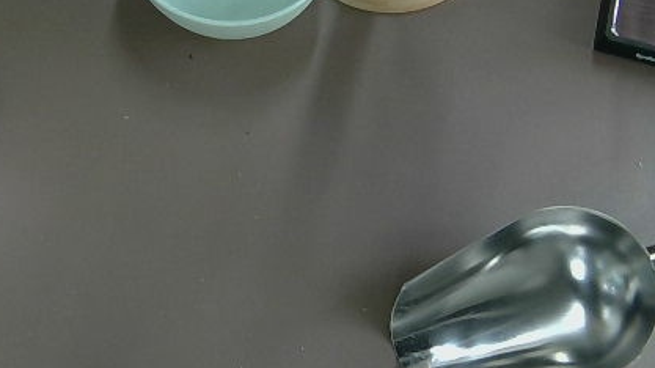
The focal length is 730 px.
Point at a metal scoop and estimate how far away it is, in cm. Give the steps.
Location: (547, 304)
Endpoints: (563, 208), (637, 356)
Size in the image = sqrt((637 - 563)**2 + (356 - 208)**2) = 165 px
Physical size ~ 8.8 cm
Distance = focal length * physical size / size in the image = 730 * 8.8 / 165 = 38.9 cm
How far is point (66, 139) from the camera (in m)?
0.458
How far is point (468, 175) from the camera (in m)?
0.463
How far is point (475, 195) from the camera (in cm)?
46.0
